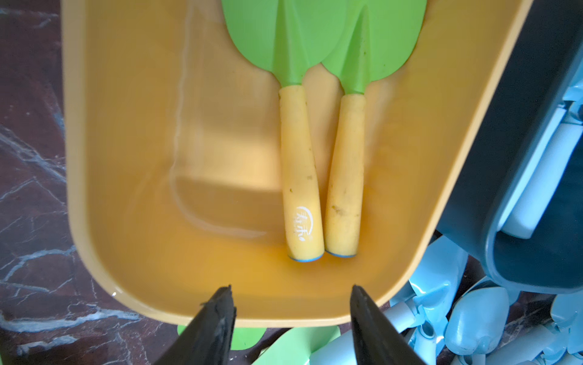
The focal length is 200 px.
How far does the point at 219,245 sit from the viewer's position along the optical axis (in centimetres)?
14.0

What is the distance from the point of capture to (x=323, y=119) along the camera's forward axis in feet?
0.480

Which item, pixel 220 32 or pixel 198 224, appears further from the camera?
pixel 198 224

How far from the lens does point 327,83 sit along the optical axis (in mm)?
140

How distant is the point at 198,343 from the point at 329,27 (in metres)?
0.157

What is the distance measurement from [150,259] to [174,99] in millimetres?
85

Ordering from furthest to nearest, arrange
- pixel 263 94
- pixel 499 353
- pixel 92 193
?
pixel 499 353
pixel 263 94
pixel 92 193

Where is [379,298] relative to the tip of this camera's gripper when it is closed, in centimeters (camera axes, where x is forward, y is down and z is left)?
(2.3, 1.3, -5.2)

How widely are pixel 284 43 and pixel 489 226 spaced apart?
16.4cm

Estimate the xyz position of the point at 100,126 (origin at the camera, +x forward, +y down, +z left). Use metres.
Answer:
(0.073, -0.018, 0.068)

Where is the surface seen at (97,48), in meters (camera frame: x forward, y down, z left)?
(0.067, -0.041, 0.063)

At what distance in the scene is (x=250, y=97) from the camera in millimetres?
133

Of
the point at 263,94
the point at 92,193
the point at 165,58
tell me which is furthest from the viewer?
the point at 263,94

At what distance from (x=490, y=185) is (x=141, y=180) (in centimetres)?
20.8

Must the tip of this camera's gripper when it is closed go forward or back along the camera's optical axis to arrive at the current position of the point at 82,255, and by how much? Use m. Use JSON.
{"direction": "back", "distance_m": 0.018}

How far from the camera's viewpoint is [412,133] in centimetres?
12.8

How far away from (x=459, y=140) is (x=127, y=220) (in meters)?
0.167

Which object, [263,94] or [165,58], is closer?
[165,58]

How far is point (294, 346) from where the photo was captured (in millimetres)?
200

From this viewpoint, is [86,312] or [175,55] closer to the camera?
[175,55]

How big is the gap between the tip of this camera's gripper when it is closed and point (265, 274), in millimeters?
39

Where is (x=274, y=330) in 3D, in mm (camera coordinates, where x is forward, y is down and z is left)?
(195, 133, 16)

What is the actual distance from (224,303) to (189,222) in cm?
7.2

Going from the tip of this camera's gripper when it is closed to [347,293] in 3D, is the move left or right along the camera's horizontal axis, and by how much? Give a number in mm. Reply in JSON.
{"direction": "right", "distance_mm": 35}

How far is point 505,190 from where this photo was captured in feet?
0.398

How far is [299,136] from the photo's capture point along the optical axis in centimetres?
12.5

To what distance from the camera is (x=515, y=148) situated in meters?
0.121
